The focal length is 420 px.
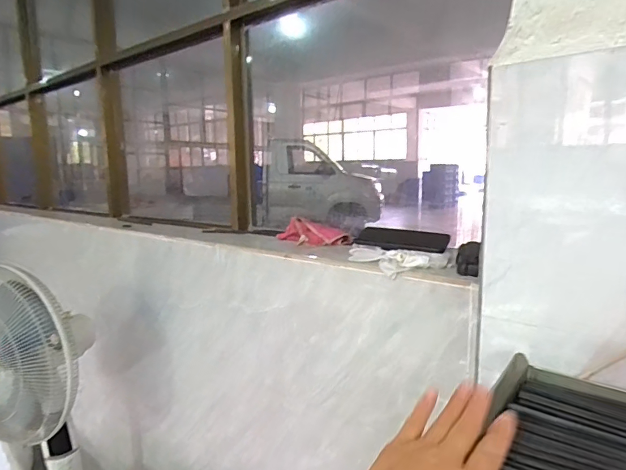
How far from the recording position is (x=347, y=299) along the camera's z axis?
0.796 meters

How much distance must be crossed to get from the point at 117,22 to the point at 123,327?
1.109 metres

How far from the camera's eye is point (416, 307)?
695mm

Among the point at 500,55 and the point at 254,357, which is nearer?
the point at 500,55

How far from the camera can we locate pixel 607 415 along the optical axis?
0.453 m

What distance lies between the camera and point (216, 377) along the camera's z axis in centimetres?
113.2

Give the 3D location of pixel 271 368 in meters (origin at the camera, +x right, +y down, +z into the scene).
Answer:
(-0.095, 0.310, 0.984)

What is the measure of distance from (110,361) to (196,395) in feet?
2.279

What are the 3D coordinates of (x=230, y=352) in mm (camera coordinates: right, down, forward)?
(-210, 299, 1082)

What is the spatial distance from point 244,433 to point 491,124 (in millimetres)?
939

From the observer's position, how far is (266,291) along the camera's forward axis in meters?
0.939

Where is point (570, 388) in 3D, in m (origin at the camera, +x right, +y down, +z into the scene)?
(0.294, 0.175, 0.485)

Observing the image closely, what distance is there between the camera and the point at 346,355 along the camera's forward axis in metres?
0.822

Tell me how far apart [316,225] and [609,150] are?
58.4cm

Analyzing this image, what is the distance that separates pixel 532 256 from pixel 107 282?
1.391 metres

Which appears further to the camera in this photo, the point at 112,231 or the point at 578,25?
the point at 112,231

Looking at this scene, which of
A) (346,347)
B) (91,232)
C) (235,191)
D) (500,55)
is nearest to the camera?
(500,55)

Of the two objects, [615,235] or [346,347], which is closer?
[615,235]

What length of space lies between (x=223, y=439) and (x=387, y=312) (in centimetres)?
66.6

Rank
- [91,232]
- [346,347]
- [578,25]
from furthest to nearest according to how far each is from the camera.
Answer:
[91,232], [346,347], [578,25]

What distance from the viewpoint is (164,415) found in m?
1.295

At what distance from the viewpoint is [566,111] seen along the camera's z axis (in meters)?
0.451

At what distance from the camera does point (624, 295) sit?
1.434ft
